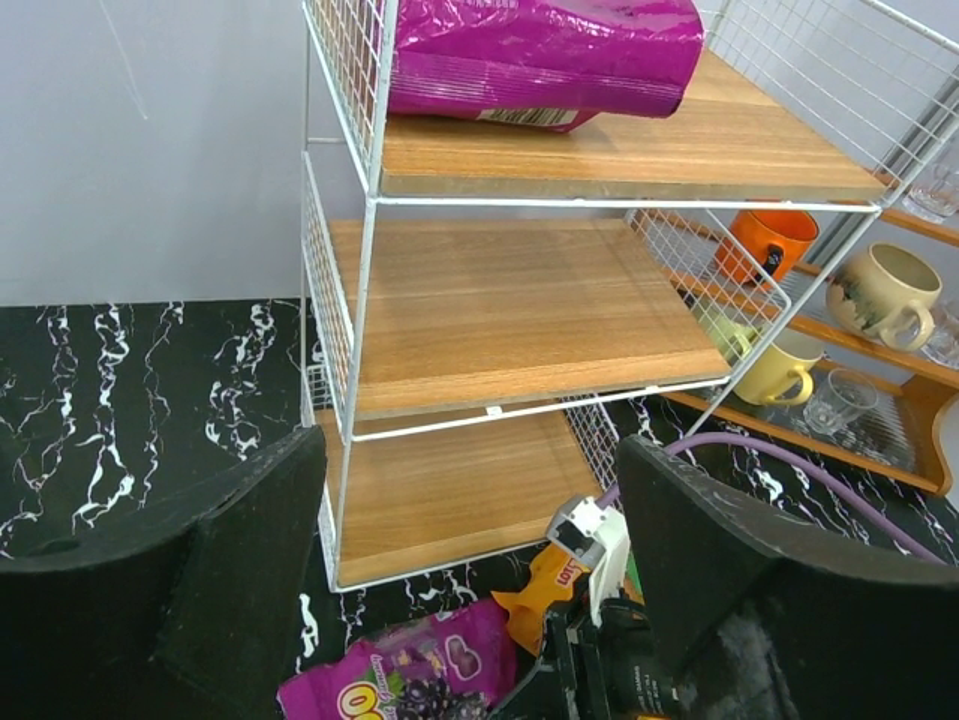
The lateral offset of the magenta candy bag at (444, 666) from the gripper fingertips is 1.1 inches to the left.
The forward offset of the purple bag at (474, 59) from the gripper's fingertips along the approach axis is 5.8 inches.
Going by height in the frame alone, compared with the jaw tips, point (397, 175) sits higher.
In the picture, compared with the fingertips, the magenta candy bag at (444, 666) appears lower.
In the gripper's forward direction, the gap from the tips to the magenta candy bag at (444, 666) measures 1.2 inches.
